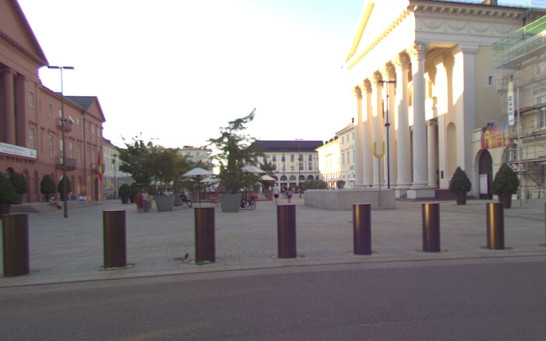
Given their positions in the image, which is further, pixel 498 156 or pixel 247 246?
pixel 498 156

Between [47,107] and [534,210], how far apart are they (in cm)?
5814

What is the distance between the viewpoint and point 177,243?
11.3 metres

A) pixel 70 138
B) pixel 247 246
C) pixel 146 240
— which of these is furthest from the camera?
pixel 70 138

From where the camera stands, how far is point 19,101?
170 feet

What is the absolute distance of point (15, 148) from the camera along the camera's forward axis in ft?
170

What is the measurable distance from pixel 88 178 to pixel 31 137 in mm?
21877

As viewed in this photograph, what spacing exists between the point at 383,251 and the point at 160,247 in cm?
545

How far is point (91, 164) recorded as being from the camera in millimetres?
78970

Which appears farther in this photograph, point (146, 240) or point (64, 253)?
point (146, 240)

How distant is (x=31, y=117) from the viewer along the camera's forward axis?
53970mm

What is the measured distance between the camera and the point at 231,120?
27.9 meters

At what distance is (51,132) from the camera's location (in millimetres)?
61411

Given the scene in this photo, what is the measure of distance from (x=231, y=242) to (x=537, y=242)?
25.0ft

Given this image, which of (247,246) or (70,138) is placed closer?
(247,246)

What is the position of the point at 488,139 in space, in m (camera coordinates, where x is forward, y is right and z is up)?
(38.75, 20.18, 2.83)

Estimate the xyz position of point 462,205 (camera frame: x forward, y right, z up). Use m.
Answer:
(31.95, 14.58, -2.62)

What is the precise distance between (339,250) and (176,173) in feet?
74.2

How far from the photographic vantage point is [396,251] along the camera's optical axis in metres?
8.95

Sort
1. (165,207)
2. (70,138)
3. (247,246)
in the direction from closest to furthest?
1. (247,246)
2. (165,207)
3. (70,138)

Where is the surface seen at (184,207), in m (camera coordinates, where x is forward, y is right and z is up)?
(36.25, -7.03, -2.95)

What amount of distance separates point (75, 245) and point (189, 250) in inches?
177

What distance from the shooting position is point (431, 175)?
49505mm
